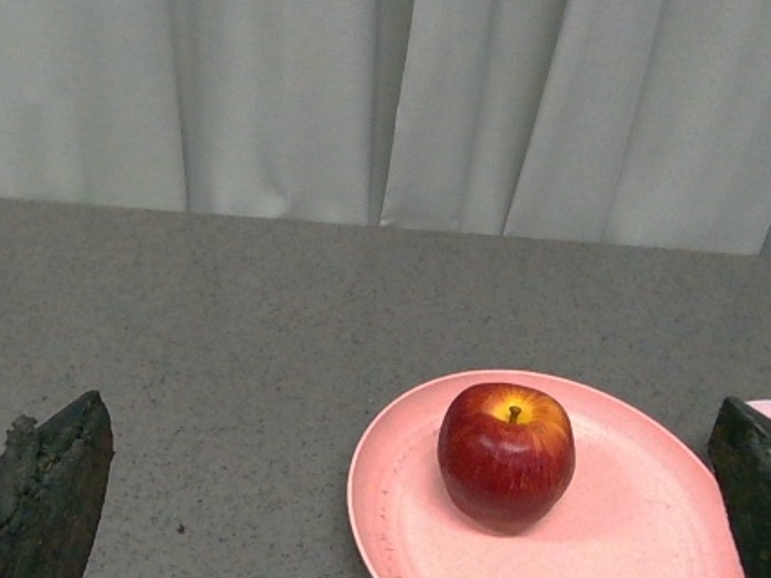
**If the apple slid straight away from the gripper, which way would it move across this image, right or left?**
Right

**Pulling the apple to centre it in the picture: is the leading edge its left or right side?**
Left

